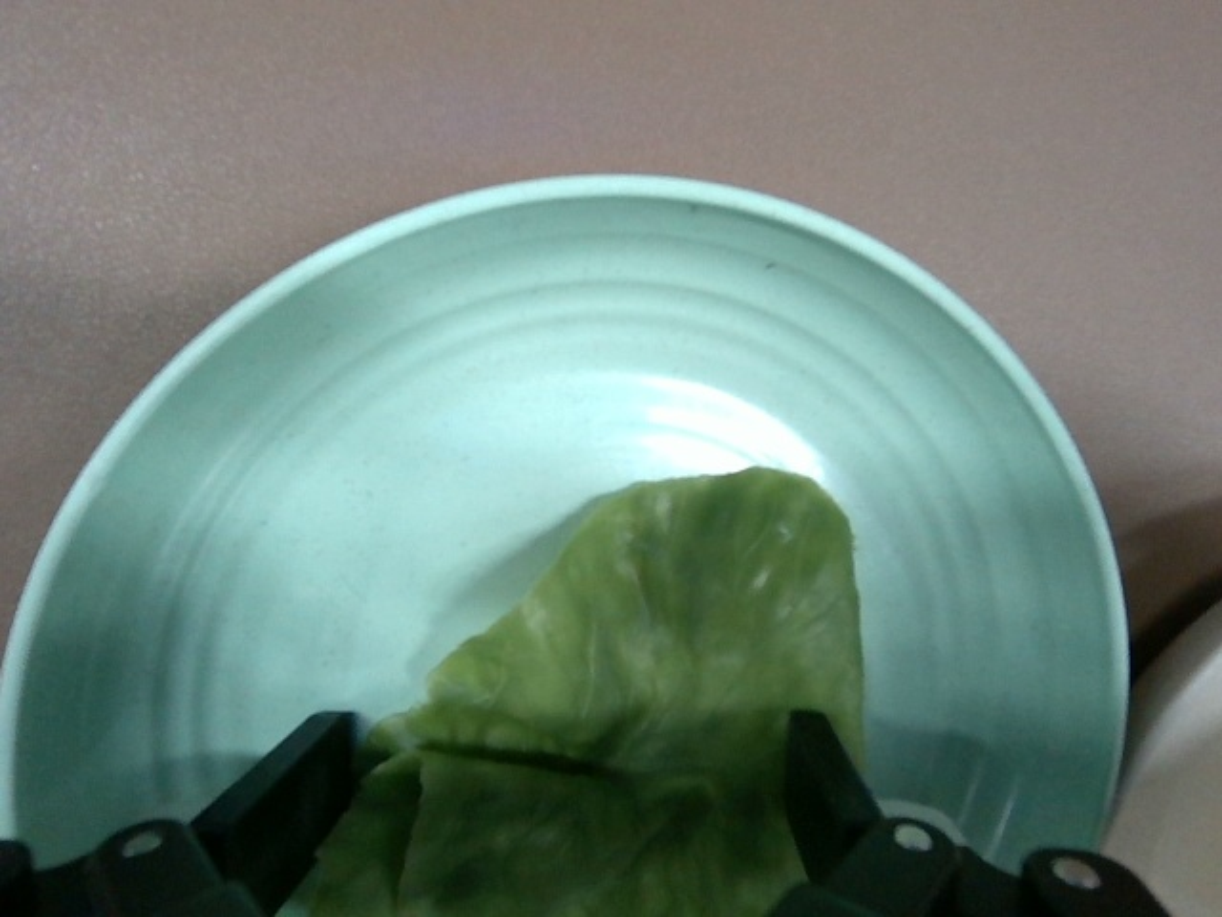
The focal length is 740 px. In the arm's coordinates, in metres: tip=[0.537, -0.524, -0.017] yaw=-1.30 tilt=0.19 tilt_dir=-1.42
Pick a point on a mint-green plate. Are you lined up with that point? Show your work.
Mint-green plate: at (380, 459)
Going straight down, the gripper lands at: (570, 746)
Gap right in the image ≈ -0.034 m
Gap up in the image ≈ 0.068 m
Image right, in the arm's axes = (cos(yaw), sin(yaw)) = (cos(-1.30), sin(-1.30)) = (0.267, -0.964)
Image up, in the arm's axes = (-sin(yaw), cos(yaw)) = (0.964, 0.267)
Move = gap right × image right + gap up × image up = -0.034 × (0.267, -0.964) + 0.068 × (0.964, 0.267) = (0.056, 0.051) m
Goal = tip + move = (0.537, -0.524) + (0.056, 0.051) = (0.593, -0.473) m
Length of the move = √(0.056² + 0.051²) = 0.076 m
Lined up (within 0.02 m)? 0.076 ≥ 0.02, so no
